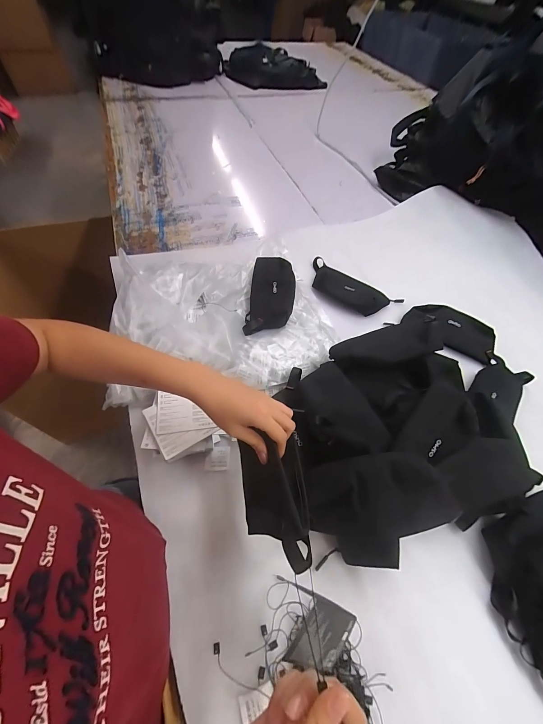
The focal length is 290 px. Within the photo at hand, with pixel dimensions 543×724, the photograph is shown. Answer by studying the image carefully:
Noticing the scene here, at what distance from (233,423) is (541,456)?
1.754ft

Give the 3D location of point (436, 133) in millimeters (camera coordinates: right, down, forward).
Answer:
(488, -676, 858)

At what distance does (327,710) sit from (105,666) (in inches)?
6.62

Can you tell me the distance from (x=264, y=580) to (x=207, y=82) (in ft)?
6.713

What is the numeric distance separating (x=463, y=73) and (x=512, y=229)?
48.2cm

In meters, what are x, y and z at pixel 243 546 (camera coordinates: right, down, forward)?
(-0.041, 0.268, 0.423)

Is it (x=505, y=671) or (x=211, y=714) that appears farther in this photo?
(x=505, y=671)

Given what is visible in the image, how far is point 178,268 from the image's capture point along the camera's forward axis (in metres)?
0.665

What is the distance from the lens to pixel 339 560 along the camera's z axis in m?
0.419

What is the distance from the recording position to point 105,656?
228 millimetres

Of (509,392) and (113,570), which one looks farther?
(509,392)

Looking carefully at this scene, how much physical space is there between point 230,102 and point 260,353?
5.084ft

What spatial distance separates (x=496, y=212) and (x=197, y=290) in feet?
2.995

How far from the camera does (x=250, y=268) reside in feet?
2.186

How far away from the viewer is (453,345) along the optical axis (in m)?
0.630

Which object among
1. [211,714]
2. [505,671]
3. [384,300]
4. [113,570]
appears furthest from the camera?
[384,300]

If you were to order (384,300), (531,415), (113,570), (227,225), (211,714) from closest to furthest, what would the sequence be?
(113,570) → (211,714) → (531,415) → (384,300) → (227,225)

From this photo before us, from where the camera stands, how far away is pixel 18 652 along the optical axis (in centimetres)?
17.3

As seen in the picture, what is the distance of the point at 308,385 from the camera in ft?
1.603

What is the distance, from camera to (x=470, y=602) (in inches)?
16.18

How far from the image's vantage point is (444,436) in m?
0.399

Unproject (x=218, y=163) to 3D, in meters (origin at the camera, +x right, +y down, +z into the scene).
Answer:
(-0.274, -1.015, 1.488)

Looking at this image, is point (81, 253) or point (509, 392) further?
point (81, 253)
